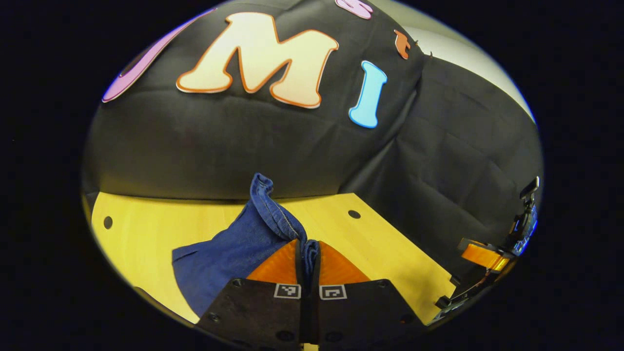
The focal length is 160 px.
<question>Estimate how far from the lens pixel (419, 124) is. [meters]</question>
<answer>I'd say 0.587 m.</answer>
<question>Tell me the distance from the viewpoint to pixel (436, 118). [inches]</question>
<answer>I'd estimate 20.6 in.</answer>
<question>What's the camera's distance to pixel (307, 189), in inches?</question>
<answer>The depth is 21.7 in.</answer>
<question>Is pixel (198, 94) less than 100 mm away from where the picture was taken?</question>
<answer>No</answer>
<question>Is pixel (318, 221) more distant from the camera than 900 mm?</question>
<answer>No</answer>
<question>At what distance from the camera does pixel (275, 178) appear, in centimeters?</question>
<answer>It's about 44.2 cm away.</answer>
